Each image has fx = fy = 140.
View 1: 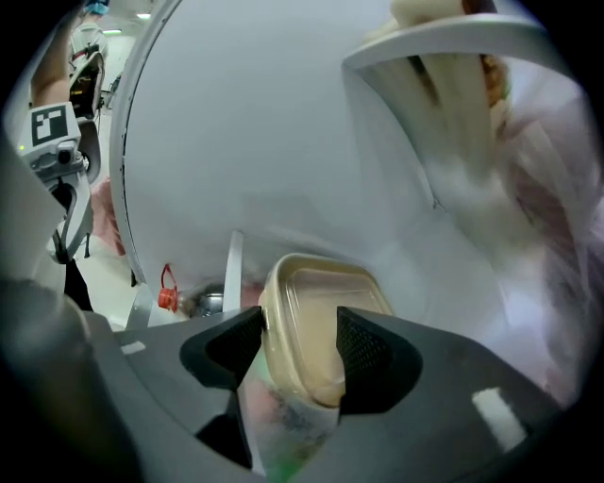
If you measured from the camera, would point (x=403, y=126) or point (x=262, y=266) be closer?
Point (x=403, y=126)
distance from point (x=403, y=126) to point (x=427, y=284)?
0.243 m
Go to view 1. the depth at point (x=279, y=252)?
0.203 m
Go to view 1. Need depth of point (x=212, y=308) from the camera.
0.159 m
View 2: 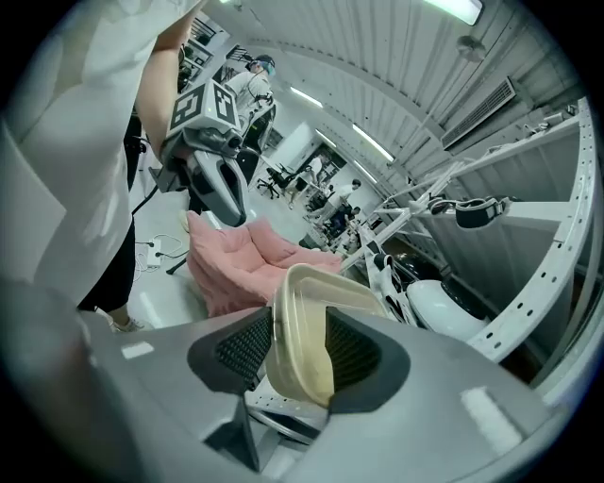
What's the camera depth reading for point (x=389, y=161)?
2.731 m
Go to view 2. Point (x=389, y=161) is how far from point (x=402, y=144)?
0.494 m
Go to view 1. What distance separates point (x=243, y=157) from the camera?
0.108 m
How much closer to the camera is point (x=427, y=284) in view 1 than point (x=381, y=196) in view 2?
4.062 m
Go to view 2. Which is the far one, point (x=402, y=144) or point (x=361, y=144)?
Point (x=361, y=144)
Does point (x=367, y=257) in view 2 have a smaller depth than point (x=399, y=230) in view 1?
No
